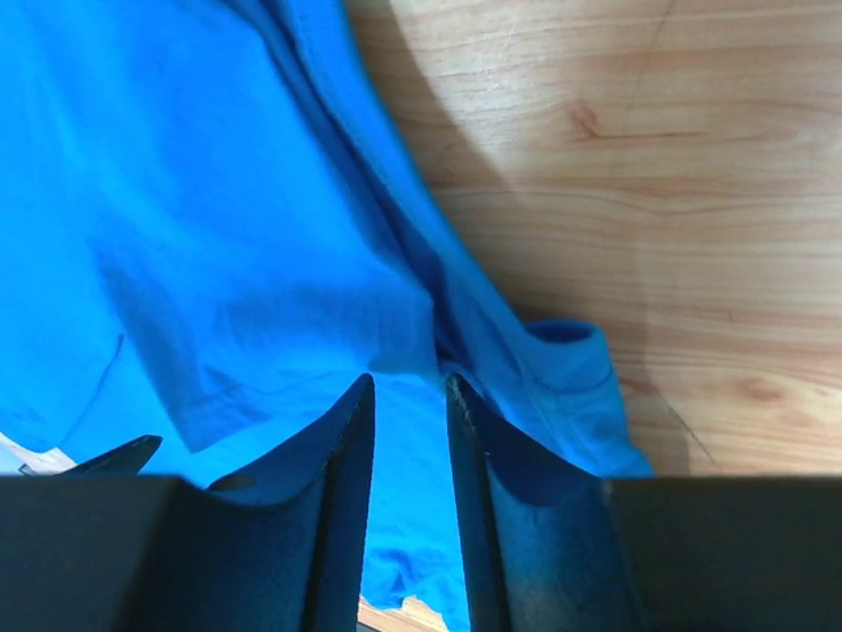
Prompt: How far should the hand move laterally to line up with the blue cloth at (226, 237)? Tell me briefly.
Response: Something like 2.4 in to the left.

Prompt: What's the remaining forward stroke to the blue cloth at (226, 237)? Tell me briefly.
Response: Close to 1.8 in.

